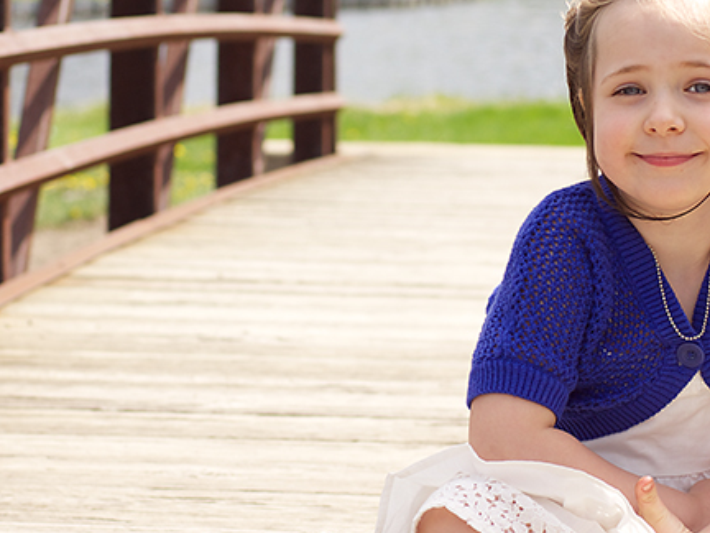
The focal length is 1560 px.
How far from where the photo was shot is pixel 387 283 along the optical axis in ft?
12.5

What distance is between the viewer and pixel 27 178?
3.33m

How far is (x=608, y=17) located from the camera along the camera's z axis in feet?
5.72

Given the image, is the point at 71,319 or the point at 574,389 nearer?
the point at 574,389

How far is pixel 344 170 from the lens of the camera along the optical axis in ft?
19.1

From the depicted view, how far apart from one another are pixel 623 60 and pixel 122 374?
1473 millimetres

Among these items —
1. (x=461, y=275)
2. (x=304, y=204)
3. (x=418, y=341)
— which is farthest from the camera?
(x=304, y=204)

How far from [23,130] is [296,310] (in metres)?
0.75

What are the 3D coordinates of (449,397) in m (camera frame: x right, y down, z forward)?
(0.17, 0.24, 2.84)

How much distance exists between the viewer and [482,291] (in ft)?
12.2

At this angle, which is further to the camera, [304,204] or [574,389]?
[304,204]

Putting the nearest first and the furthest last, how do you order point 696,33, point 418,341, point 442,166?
point 696,33 < point 418,341 < point 442,166

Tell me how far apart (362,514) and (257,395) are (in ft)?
2.07

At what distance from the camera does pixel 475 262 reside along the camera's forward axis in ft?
13.4

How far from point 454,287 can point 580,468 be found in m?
2.06

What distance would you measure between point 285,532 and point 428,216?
272cm

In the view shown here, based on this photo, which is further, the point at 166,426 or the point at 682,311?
the point at 166,426

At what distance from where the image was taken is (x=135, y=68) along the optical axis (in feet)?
14.2

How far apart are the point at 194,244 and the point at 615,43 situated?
258cm

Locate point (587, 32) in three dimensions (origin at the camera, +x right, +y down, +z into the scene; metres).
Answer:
(0.27, -0.27, 1.78)

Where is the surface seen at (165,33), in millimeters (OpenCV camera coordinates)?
(-502, -615, 4076)

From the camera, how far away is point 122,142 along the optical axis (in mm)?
4000

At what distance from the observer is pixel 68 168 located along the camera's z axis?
11.7ft
